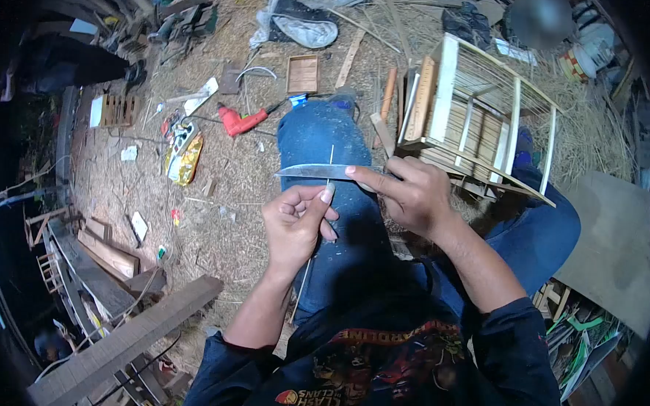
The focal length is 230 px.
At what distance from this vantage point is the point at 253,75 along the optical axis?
79.3 cm

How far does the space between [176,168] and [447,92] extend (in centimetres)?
114.6

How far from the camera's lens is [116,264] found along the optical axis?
1.061 metres

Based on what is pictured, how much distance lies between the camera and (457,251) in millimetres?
265

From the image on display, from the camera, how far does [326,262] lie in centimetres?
35.1

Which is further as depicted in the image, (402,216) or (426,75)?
(426,75)

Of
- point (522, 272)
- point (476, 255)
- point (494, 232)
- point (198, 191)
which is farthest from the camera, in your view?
point (198, 191)

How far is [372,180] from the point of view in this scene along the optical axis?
27.1 centimetres

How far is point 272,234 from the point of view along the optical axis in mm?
271

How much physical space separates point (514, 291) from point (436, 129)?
281 millimetres

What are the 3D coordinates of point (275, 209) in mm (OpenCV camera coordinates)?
(-59, 8, 268)

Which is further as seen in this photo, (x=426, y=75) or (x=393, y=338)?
(x=426, y=75)

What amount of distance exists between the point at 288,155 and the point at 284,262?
14.4cm

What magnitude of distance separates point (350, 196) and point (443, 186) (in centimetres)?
12.9

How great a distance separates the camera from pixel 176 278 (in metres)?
1.015

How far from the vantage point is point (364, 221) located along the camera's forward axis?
34.9 cm

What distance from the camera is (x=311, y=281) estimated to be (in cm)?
38.0

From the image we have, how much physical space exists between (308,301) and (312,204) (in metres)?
0.231

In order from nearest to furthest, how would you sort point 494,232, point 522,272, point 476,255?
point 476,255
point 522,272
point 494,232

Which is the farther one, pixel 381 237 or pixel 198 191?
pixel 198 191

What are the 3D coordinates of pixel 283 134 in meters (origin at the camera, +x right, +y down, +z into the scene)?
(-0.061, -0.103, 0.325)

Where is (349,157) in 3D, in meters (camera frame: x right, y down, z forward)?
(0.033, -0.060, 0.296)

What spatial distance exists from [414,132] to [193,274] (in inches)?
45.74
